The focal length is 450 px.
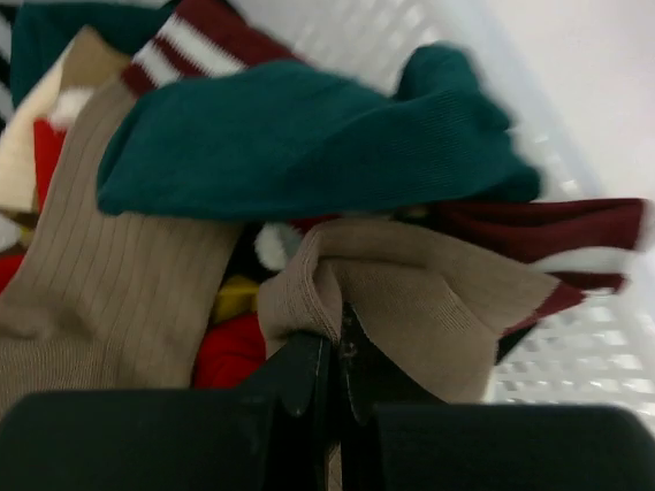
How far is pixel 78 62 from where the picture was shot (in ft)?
0.58

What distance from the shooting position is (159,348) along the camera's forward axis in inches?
6.84

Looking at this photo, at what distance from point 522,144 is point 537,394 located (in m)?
0.12

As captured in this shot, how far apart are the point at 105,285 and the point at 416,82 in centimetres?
13.5

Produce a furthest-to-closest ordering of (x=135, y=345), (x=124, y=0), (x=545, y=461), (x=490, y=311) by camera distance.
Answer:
(x=124, y=0) > (x=135, y=345) > (x=490, y=311) > (x=545, y=461)

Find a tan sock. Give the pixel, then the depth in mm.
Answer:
(416,302), 136 mm

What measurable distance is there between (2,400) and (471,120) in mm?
181

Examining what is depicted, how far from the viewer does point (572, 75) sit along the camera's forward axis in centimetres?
29.1

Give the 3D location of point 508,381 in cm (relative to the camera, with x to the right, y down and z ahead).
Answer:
(9.1, 6.8, 22.3)

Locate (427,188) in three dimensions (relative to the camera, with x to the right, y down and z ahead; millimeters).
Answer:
(27, -15, 120)

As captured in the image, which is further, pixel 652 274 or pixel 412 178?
pixel 652 274

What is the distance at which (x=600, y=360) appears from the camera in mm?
176

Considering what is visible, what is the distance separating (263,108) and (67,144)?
0.09 meters

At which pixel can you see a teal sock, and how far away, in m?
[302, 140], 0.124 m

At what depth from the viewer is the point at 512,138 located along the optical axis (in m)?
0.13

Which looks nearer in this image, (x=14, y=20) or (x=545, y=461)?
(x=545, y=461)

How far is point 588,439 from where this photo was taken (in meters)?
0.03

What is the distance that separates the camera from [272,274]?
0.17 meters

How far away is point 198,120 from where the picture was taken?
14.2cm
